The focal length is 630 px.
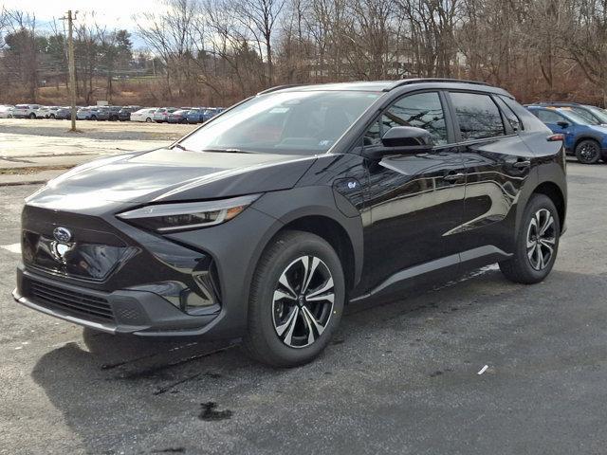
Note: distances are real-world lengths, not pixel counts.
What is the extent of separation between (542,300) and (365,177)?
2228 millimetres

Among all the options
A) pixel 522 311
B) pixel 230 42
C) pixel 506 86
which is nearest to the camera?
pixel 522 311

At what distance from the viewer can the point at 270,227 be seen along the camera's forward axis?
351 cm

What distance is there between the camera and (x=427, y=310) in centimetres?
502

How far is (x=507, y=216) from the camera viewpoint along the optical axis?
531cm

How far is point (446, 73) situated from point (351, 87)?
4460 cm

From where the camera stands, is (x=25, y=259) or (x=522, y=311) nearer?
(x=25, y=259)

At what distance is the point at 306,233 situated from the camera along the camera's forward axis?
3787 millimetres

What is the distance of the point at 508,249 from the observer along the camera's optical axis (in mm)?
5410

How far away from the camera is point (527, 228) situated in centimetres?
556

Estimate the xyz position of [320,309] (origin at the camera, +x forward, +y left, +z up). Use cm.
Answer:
(393, -10, -51)

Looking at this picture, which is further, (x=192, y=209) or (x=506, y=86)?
(x=506, y=86)

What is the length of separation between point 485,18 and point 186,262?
45.4 meters

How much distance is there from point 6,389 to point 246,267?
1513mm

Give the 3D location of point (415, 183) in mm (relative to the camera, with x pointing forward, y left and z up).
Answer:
(4367, -776, 305)

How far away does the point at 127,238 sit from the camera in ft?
10.7

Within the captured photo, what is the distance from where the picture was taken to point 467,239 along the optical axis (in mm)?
4898

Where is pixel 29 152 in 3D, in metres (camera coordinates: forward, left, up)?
(22.61, 9.78, 2.70)

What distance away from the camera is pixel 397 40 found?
4884 cm

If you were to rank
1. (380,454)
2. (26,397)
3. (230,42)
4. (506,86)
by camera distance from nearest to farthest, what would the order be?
(380,454), (26,397), (506,86), (230,42)

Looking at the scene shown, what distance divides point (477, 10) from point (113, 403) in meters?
46.5

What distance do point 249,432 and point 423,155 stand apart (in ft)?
7.86
